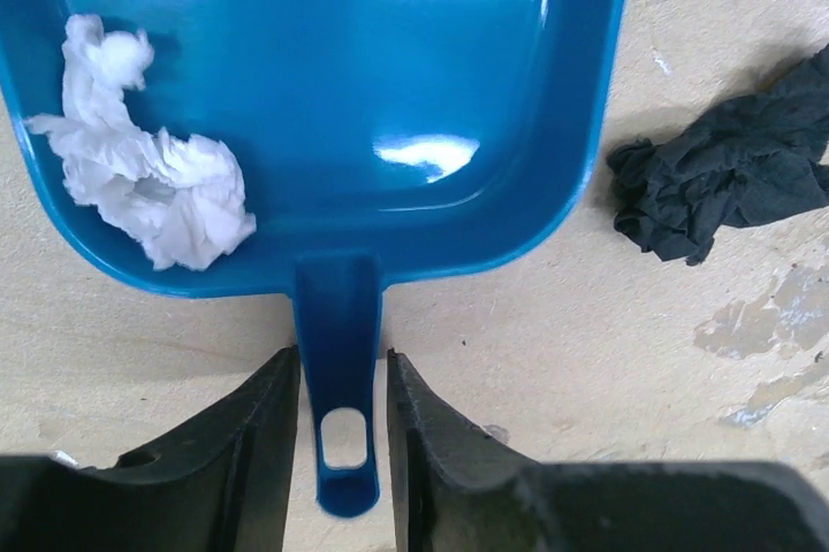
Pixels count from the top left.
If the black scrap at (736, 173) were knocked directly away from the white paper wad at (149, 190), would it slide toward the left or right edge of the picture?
Right.

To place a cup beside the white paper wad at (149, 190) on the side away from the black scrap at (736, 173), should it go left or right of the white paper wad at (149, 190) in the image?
Left.

